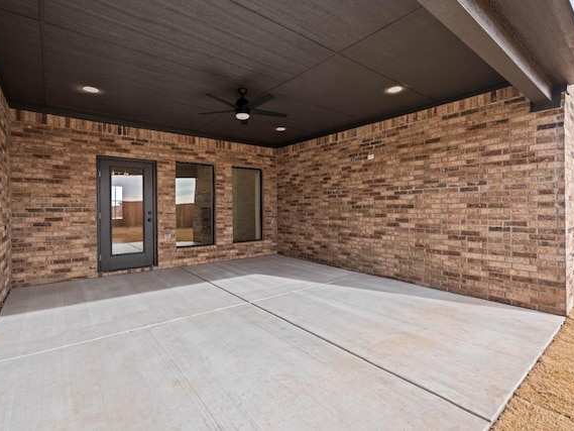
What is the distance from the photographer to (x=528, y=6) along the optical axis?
92.0 inches

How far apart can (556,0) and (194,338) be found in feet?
13.5

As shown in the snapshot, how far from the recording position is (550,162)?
145 inches

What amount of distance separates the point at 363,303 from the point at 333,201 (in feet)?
9.37

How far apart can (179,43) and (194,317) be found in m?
2.96

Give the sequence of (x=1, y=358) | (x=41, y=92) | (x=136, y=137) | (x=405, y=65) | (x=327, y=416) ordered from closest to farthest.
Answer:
(x=327, y=416) < (x=1, y=358) < (x=405, y=65) < (x=41, y=92) < (x=136, y=137)

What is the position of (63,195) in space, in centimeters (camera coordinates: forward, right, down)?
(499, -390, -35)

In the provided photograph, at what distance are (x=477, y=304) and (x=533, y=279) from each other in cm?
72

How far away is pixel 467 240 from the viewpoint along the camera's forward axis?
439 centimetres

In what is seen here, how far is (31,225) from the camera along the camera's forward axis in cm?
471

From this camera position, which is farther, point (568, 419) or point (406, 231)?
point (406, 231)

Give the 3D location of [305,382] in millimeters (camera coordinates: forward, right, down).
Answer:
(2169, 131, 1227)

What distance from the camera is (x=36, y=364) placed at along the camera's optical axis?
2.35m

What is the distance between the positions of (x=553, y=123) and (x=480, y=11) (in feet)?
7.71

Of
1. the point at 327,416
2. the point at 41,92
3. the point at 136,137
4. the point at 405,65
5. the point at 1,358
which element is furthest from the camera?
the point at 136,137

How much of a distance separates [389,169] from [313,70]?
8.26 ft

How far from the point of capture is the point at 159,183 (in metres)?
5.98

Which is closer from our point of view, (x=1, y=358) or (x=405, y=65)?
(x=1, y=358)

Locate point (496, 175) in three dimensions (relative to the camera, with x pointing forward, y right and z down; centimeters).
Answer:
(410, 286, -55)

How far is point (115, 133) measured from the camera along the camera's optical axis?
5481 millimetres

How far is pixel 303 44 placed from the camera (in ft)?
9.86

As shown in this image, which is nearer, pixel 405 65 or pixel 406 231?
pixel 405 65

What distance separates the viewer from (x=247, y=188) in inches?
346
